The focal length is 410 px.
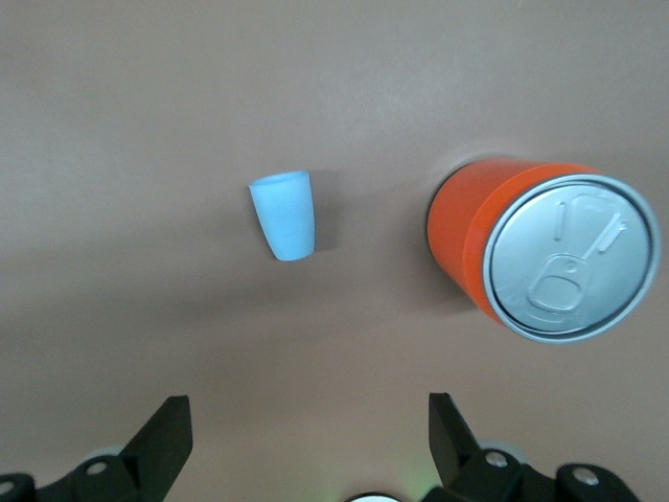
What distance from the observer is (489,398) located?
2.112ft

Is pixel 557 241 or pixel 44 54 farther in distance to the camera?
pixel 44 54

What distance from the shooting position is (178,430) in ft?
0.453

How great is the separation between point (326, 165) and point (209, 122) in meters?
0.164

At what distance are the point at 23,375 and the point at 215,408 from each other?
1.003ft

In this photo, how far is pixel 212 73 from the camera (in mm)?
516

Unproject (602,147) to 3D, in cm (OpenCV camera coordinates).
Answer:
(35.7, -14.1, 53.9)

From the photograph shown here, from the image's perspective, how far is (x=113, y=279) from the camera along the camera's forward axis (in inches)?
23.29

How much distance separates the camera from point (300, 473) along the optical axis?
682 millimetres

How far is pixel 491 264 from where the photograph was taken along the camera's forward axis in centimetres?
37.9

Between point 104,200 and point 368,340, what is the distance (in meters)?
0.430

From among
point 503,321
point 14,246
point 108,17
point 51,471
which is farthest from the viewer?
point 51,471

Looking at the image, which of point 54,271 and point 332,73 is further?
point 54,271

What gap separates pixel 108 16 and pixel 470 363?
2.266 ft

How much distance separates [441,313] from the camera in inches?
23.80

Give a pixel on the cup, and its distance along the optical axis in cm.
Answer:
[283,213], 50.6 cm

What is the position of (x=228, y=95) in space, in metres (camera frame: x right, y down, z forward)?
(-0.141, -0.204, 0.523)

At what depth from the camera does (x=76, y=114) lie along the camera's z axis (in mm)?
530

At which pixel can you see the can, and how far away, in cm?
(544, 251), 37.3 cm
